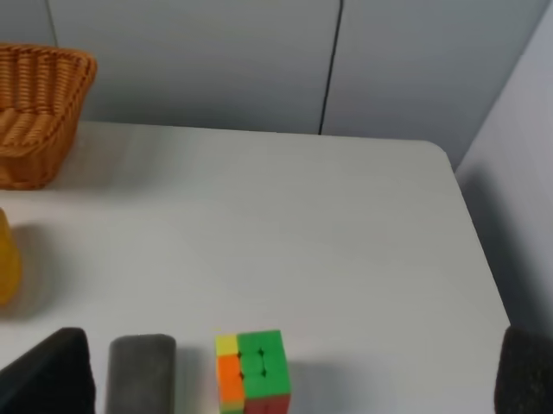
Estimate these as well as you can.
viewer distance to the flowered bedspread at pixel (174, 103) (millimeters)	No flowered bedspread in this image.
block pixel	(141, 371)
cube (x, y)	(251, 371)
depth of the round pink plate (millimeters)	Not found.
